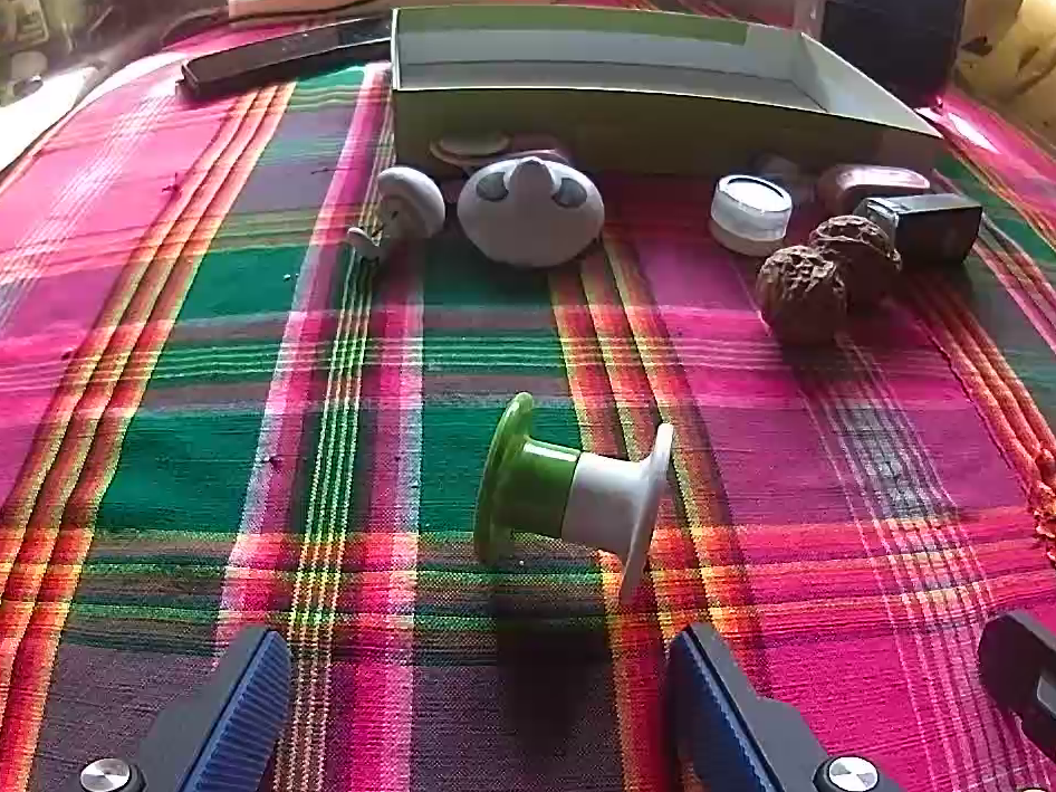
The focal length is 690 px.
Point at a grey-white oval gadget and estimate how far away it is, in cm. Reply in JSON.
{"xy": [530, 211], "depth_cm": 19.6}
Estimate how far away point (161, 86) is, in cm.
34.0
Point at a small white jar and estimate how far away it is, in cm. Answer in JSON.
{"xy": [750, 213], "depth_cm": 20.1}
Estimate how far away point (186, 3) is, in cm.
55.6
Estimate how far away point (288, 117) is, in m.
0.291
